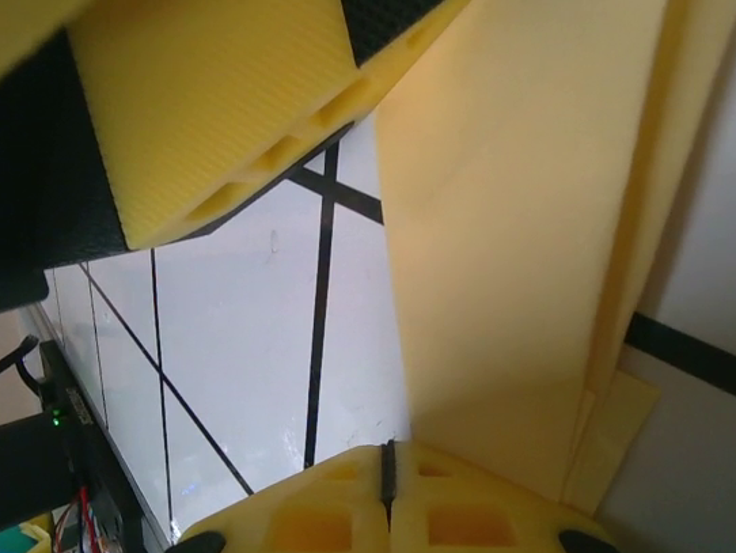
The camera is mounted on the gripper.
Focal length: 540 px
distance camera to the spot at pixel (67, 310):
347 millimetres
the spot at pixel (598, 484) camera depth:
67 millimetres
the spot at pixel (147, 379) or the spot at pixel (482, 537) in front:
The spot at pixel (482, 537)
the spot at pixel (598, 484) to the spot at pixel (482, 537) straight line:
17 millimetres
the spot at pixel (313, 6) camera depth:
62 millimetres
